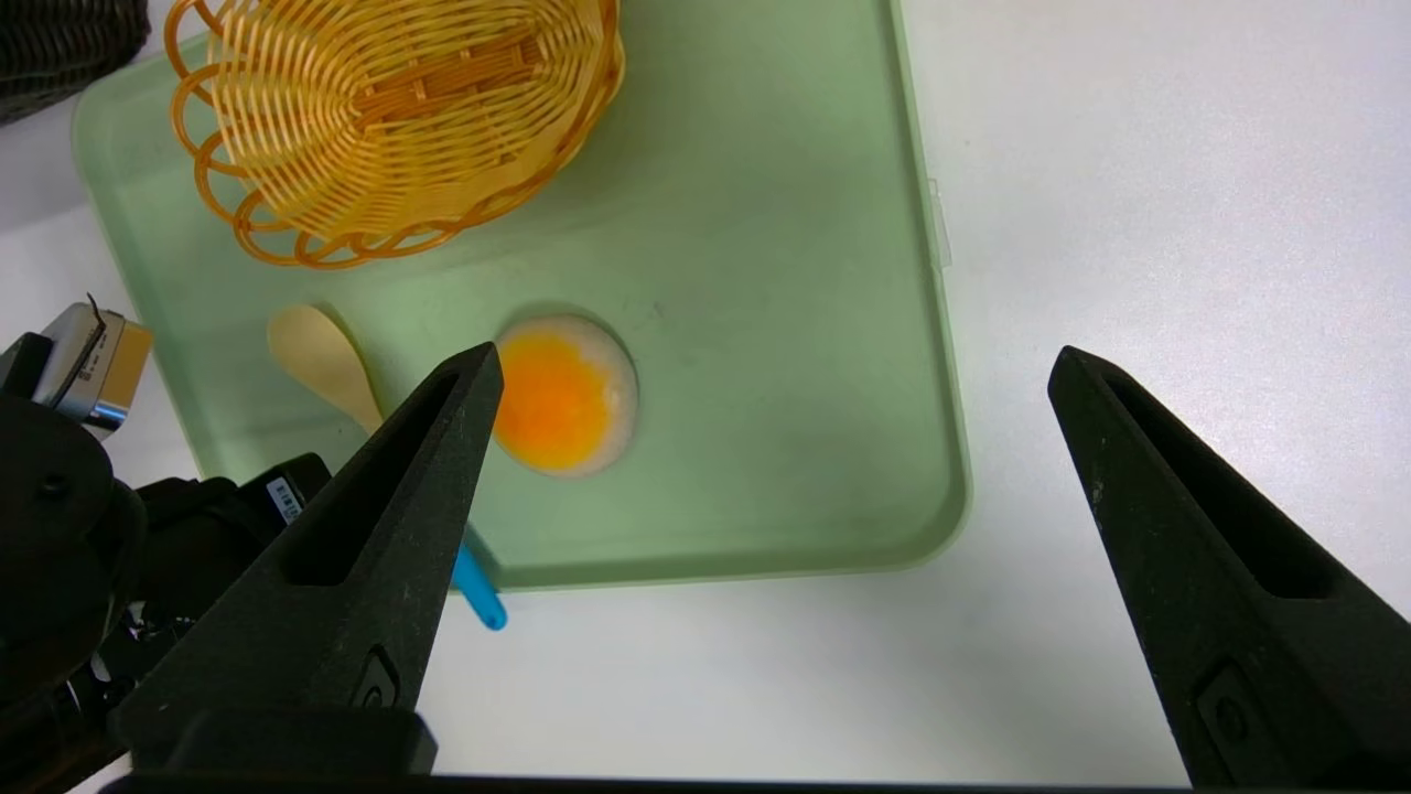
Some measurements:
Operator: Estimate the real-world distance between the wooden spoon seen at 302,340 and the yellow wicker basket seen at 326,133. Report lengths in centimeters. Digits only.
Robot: 10.0
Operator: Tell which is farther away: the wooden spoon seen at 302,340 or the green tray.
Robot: wooden spoon
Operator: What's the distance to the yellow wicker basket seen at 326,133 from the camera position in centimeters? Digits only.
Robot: 28.9
